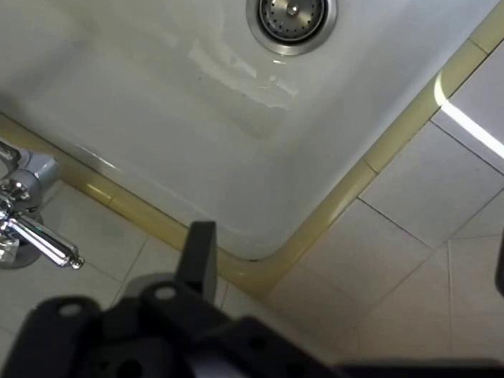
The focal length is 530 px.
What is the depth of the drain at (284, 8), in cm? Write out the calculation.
Actual size: about 11.0 cm
Opposite edges: (246, 8), (335, 8)
Size in the image = 335 - 246 = 89 px
Depth = focal length * actual size / size in the image = 530 * 11.0 / 89 = 65.5 cm
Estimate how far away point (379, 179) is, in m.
0.56
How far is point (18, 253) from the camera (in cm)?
47.2
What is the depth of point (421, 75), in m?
0.54
